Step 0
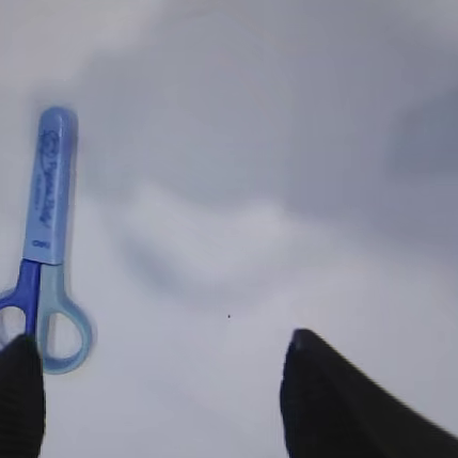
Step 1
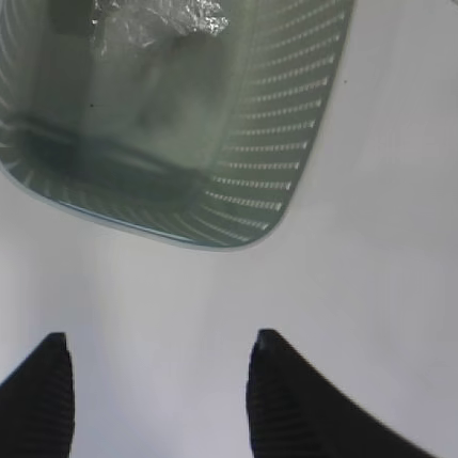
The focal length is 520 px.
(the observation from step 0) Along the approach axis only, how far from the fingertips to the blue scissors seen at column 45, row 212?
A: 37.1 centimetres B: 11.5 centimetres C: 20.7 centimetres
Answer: B
